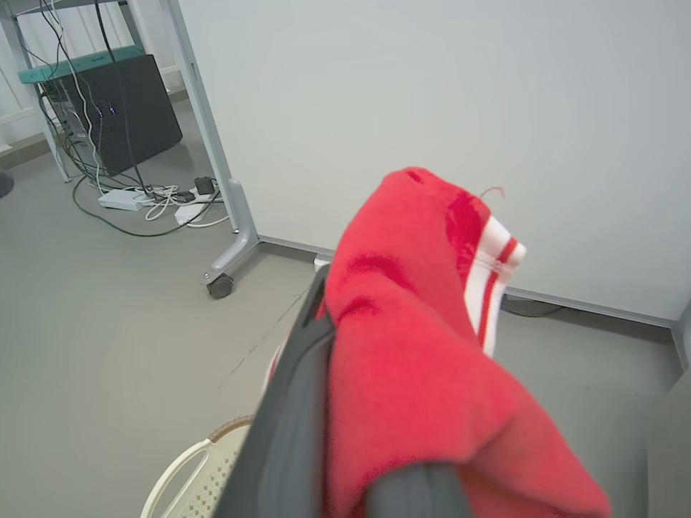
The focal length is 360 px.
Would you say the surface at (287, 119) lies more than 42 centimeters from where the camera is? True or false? True.
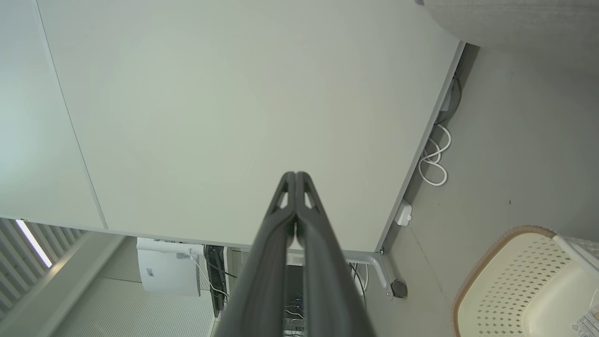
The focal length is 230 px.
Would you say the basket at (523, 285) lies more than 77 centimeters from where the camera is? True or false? False.
